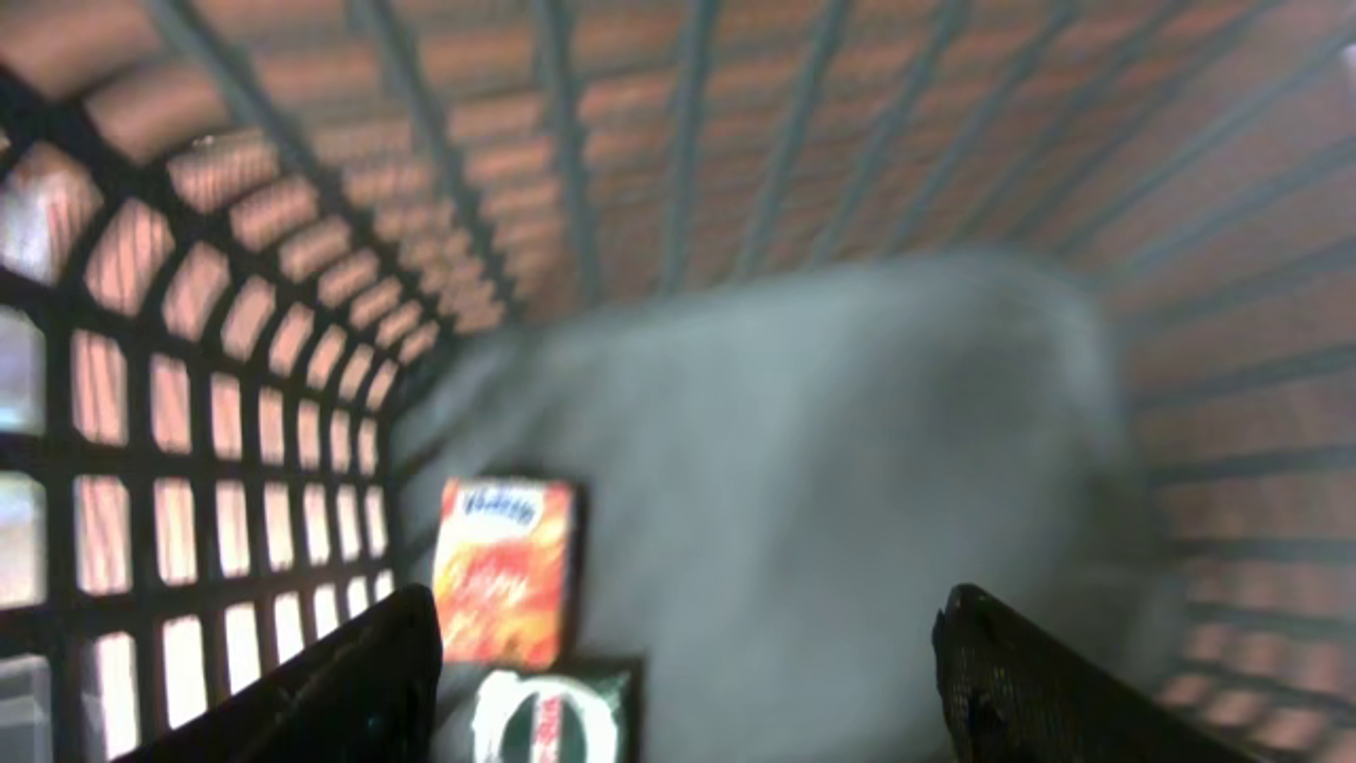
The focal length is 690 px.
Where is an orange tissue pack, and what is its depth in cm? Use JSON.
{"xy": [505, 530], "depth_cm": 29.1}
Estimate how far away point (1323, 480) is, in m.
0.268
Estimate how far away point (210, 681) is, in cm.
18.1
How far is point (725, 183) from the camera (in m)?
0.246
